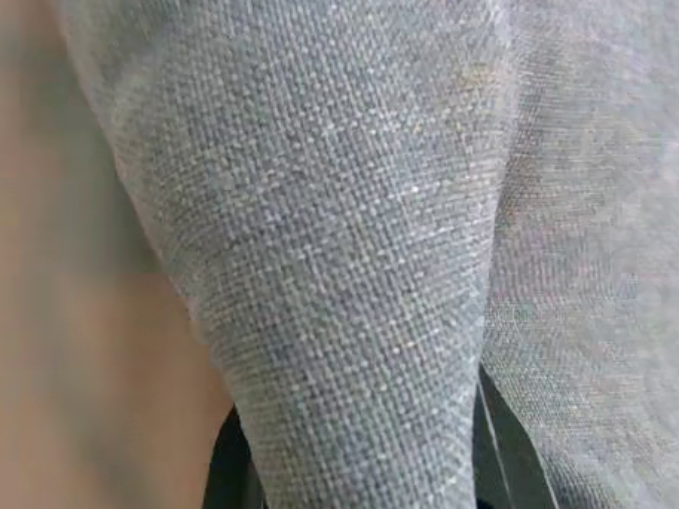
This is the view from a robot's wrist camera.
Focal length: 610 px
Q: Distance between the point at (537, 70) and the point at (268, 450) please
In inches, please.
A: approx. 3 inches
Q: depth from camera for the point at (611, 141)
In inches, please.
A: approx. 4 inches
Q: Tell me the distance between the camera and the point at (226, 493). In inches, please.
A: approx. 3 inches
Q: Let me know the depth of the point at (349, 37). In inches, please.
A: approx. 3 inches
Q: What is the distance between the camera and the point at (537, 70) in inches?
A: approx. 4 inches
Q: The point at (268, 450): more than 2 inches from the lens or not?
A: yes
